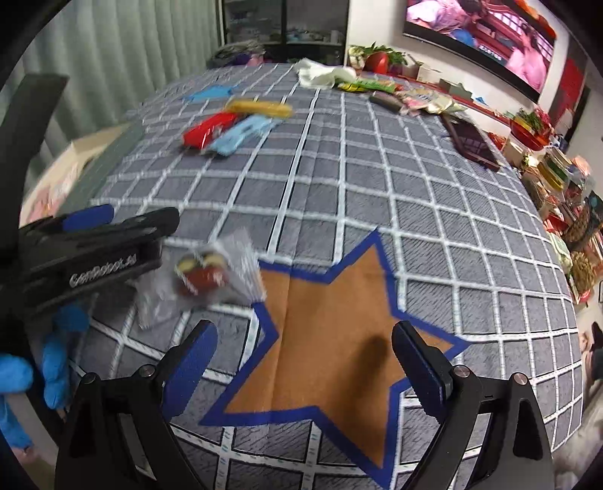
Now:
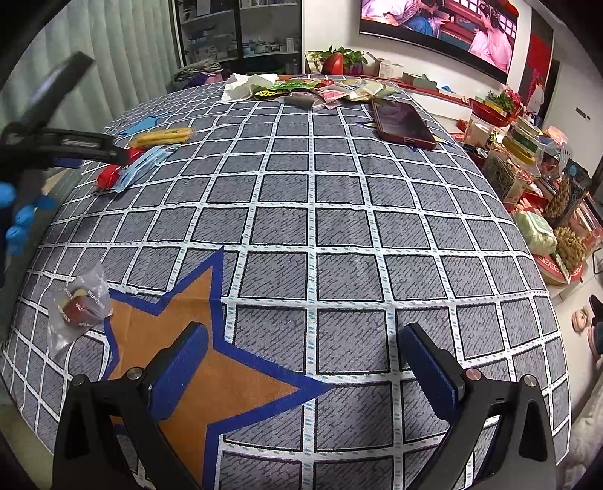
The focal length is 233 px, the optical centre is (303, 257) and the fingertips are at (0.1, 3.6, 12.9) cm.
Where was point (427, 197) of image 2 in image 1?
[501, 213]
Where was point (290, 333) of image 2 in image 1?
[444, 303]
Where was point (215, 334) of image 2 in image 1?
[390, 303]
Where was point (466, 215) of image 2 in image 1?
[524, 231]
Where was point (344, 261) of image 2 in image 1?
[465, 253]
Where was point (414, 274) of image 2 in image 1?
[503, 269]
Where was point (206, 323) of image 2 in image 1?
[381, 293]
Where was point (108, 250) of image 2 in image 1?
[227, 214]
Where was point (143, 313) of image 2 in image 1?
[309, 283]
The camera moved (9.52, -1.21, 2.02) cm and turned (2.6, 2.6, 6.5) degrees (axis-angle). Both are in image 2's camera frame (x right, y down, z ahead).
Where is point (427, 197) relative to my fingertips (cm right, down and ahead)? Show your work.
In image 1: (501, 213)
Lens distortion: too large to triangulate
Depth by eye ~ 17.1 cm
Right of the camera ~ 10.4 cm
Down from the camera ~ -5.0 cm
From the fingertips = (right, down, depth) - fingertips = (10.4, -5.0, 17.1) - (0.1, 3.6, 12.9) = (10.3, -8.6, 4.2) cm
Between the fingers? no
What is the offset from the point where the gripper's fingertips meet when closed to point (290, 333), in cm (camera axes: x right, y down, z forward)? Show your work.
In image 1: (444, 303)
Lens distortion: too large to triangulate
Depth by eye ~ 11.1 cm
Right of the camera ~ -0.6 cm
Down from the camera ~ 3.8 cm
From the fingertips = (right, down, depth) - fingertips = (-0.6, 3.8, 11.1) - (0.1, 3.6, 12.9) = (-0.7, 0.2, -1.8) cm
Between the fingers? yes
